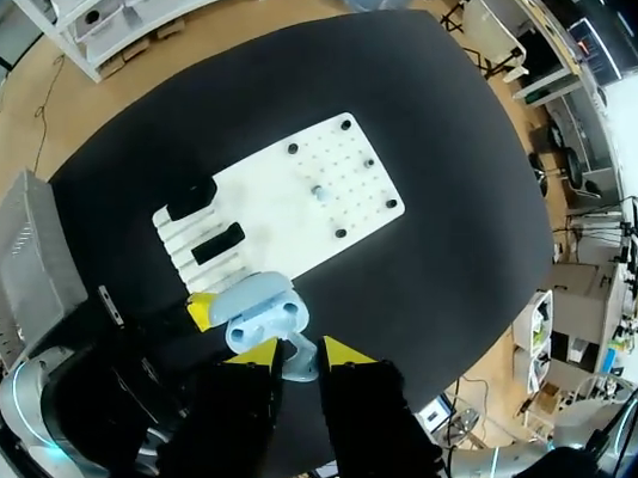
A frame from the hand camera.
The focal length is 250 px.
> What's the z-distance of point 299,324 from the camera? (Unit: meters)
0.135
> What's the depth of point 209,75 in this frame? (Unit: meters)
0.287
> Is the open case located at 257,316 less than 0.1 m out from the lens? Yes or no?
No
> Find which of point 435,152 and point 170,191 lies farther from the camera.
point 435,152
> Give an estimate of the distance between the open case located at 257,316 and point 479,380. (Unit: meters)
1.726
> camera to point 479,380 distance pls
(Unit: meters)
1.183
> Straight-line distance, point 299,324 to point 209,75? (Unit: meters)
0.357
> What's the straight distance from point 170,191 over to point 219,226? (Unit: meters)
0.085
